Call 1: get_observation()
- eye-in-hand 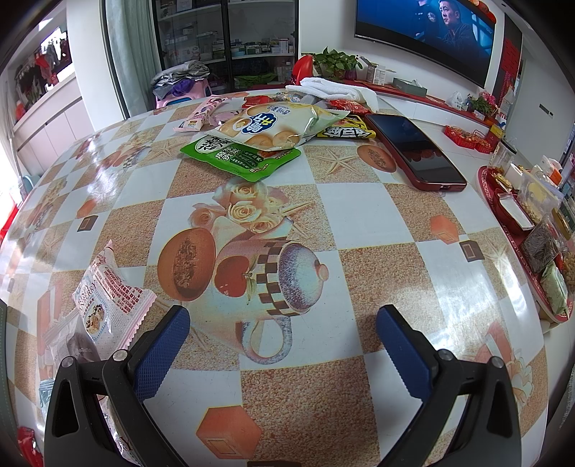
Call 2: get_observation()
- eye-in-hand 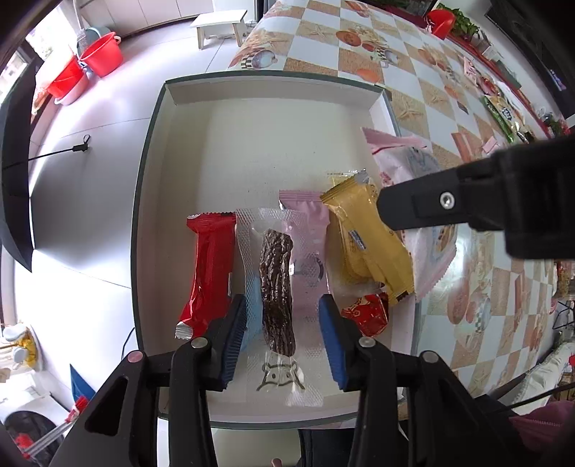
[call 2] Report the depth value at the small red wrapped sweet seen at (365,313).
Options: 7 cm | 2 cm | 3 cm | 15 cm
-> 15 cm
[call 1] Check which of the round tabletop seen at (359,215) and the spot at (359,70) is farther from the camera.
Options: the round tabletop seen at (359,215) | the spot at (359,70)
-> the spot at (359,70)
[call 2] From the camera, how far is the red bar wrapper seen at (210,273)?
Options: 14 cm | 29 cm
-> 14 cm
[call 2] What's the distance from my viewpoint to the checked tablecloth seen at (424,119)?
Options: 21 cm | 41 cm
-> 21 cm
